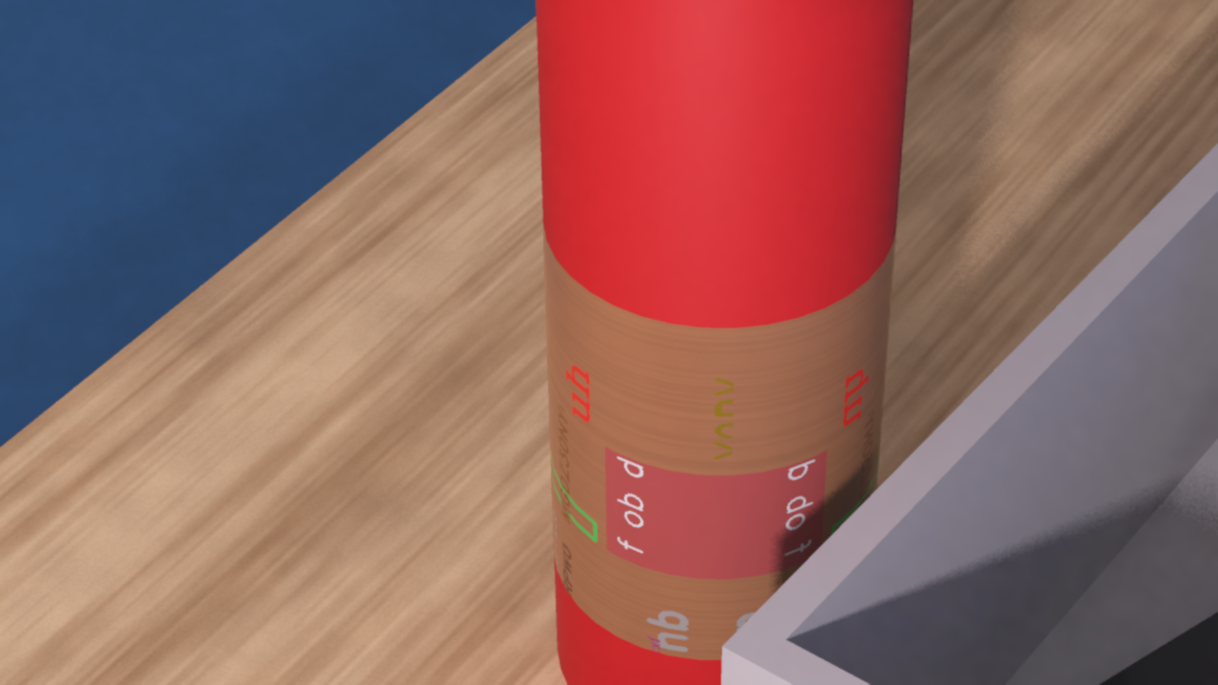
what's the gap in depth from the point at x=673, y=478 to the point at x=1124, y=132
286 mm
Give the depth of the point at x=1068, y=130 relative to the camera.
953 mm
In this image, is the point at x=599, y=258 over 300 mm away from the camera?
yep
